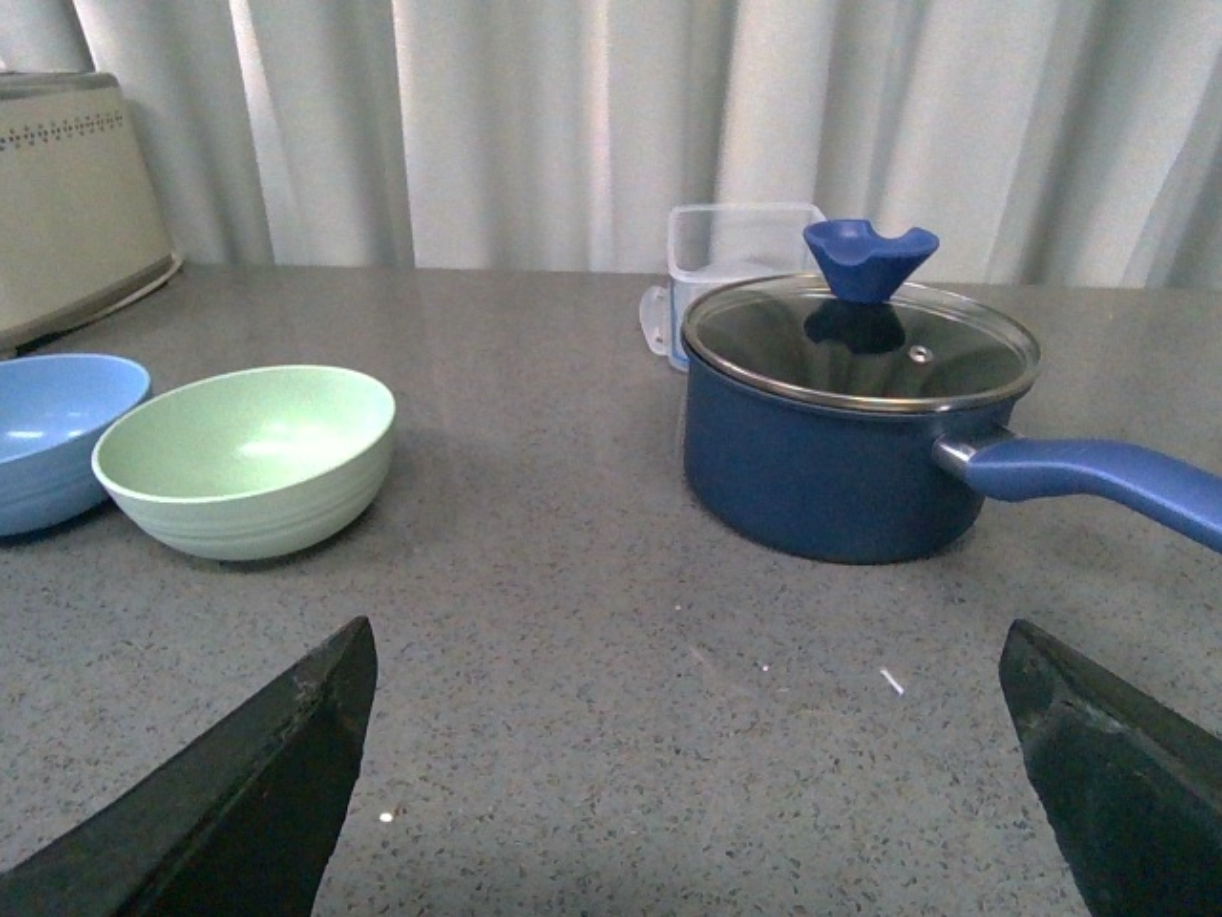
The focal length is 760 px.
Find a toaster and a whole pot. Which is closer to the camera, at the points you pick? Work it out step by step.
Toaster: pixel (86, 247), depth ≈ 64.5 cm
Whole pot: pixel (850, 440), depth ≈ 32.3 cm
Depths: 32.3 < 64.5
Closer to the camera: whole pot
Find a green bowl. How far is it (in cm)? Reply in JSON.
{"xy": [252, 463], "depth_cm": 42.1}
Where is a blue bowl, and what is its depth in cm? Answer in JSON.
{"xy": [62, 400], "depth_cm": 44.3}
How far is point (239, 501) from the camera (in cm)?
31.6
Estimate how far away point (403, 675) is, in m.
0.303
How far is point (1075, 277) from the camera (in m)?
0.763
